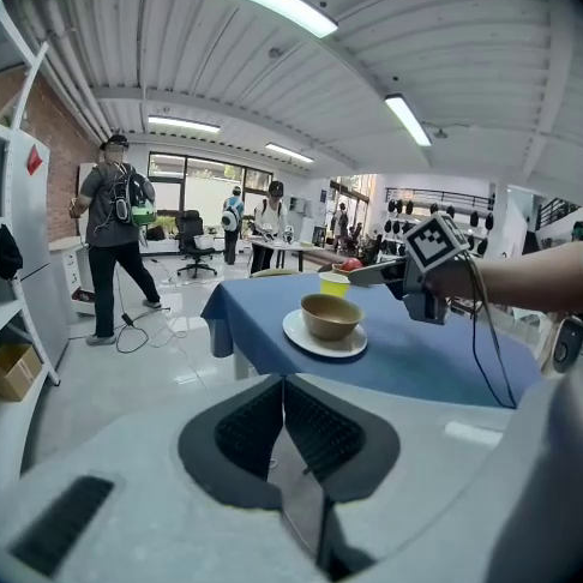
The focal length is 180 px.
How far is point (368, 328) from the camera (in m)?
0.371
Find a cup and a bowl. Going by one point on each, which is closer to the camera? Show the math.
Cup: pixel (334, 284), depth ≈ 40.1 cm
Bowl: pixel (342, 317), depth ≈ 33.9 cm
Compare the depths: 33.9 < 40.1
Closer to the camera: bowl
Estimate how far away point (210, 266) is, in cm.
348.3
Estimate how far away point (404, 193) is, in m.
5.263
